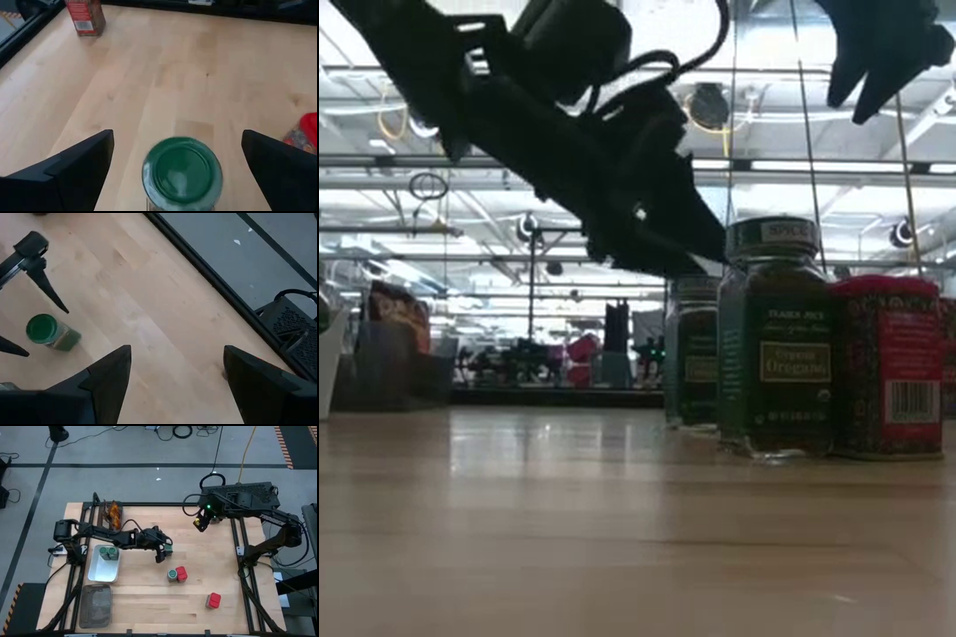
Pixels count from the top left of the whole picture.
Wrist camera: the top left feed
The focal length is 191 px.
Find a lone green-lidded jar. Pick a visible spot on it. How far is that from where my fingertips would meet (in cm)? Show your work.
Where the fingertips would meet: at (178, 141), depth ≈ 11.0 cm
Lone green-lidded jar: at (183, 172), depth ≈ 10.3 cm
Forward = object depth − fingertip depth = 10.3 − 11.0 = -0.7 cm
Right of the fingertips ≈ 0.2 cm
Down from the fingertips ≈ 1.6 cm
Straight-line distance = √(forward² + right² + down²) = √((-0.7)² + 0.2² + 1.6²) = 1.8 cm
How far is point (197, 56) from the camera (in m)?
0.329
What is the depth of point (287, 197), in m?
0.074
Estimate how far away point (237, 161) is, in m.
0.217
